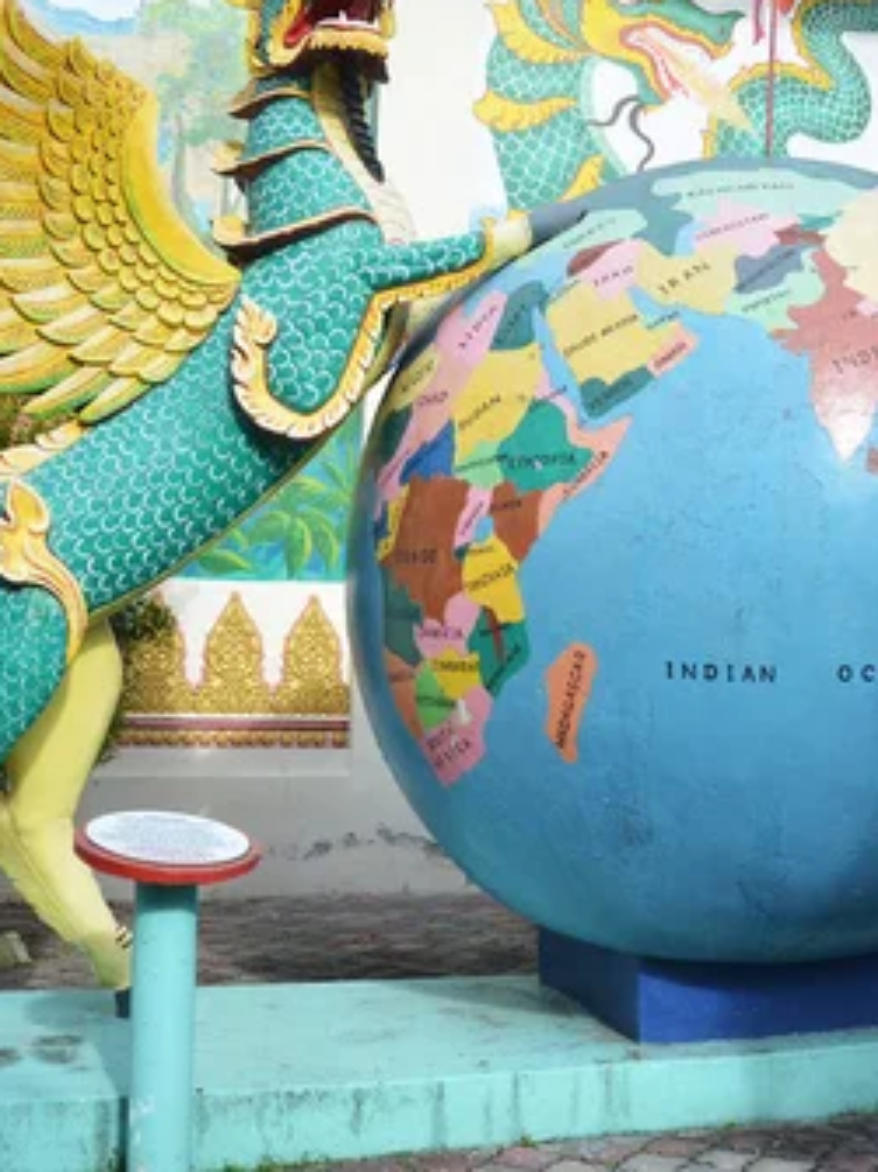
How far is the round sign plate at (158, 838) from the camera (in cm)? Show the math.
Edges: (84, 829), (252, 846)
True span ≈ 39.1 cm
Span in the image = √((252 − 84)² + (846 − 829)²) = 169 px
Focal length ≈ 1720 px
Distance = focal length × true span ÷ span in the image = 1720 × 39.1 ÷ 169 = 397.9 cm
